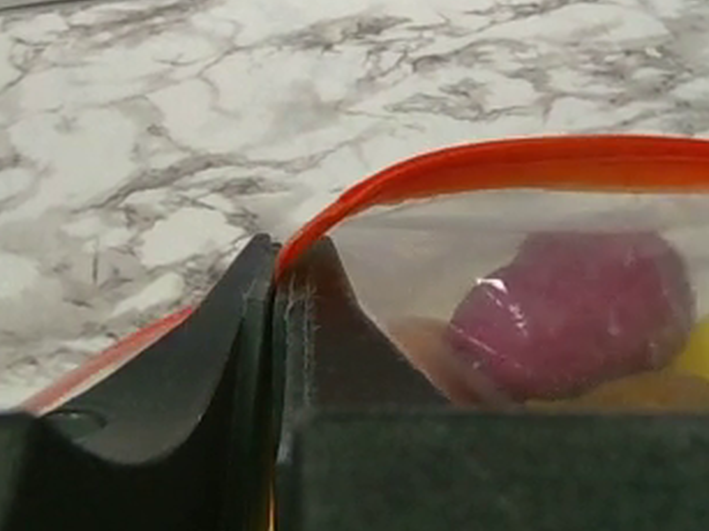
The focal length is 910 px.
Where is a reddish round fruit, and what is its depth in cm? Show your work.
Pixel: (590, 308)
Edge pixels: (559, 235), (581, 388)
Span in the image = √((581 − 559)² + (388 − 235)²) = 155 px
Real span ≈ 3.1 cm
Distance = focal length × real span / span in the image = 910 × 3.1 / 155 = 18.2 cm
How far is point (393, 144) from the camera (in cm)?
56.1
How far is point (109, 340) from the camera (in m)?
0.461
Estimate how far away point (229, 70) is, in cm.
62.1
